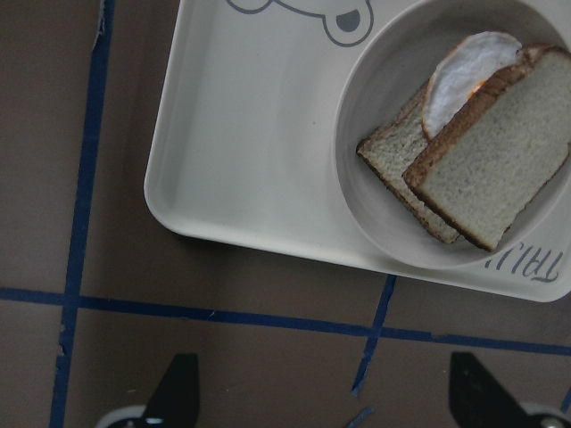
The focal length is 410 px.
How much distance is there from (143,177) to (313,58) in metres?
0.14

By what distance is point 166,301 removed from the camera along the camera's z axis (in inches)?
12.14

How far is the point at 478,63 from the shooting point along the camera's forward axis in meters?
0.28

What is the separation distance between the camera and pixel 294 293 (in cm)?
32.7

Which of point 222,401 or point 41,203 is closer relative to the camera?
point 41,203

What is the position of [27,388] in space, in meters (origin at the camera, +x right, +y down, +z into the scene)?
(-0.193, 0.128, 0.305)

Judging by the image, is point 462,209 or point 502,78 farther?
point 462,209

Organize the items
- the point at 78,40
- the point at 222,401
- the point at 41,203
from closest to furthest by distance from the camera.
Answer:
the point at 78,40 → the point at 41,203 → the point at 222,401

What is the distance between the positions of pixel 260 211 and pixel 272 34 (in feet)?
0.40

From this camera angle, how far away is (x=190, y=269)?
1.003 ft

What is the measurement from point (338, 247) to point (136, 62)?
7.54 inches

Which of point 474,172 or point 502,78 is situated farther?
point 474,172

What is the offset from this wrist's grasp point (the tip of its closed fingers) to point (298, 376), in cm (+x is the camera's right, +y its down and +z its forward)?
(-0.4, 7.8, 18.7)

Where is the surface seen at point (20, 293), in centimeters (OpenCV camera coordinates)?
(-18.6, 5.4, 28.6)

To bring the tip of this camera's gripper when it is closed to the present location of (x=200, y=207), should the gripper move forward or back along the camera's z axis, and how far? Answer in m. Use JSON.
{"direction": "forward", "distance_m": 0.131}

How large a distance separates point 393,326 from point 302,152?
17.0 centimetres

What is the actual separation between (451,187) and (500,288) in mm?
139

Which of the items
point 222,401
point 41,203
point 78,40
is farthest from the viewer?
point 222,401

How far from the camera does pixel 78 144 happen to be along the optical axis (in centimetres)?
26.8

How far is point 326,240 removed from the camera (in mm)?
318

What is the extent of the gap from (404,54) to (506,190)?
12.1cm

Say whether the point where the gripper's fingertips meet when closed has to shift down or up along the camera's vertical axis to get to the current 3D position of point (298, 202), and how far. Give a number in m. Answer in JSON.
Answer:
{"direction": "up", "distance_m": 0.067}

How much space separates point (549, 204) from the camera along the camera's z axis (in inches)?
12.63

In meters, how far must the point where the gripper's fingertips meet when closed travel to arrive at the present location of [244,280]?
0.16

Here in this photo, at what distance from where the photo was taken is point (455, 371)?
0.14 metres

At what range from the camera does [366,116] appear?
0.30 meters

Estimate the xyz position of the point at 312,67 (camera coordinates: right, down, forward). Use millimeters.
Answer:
(17, -102, 283)
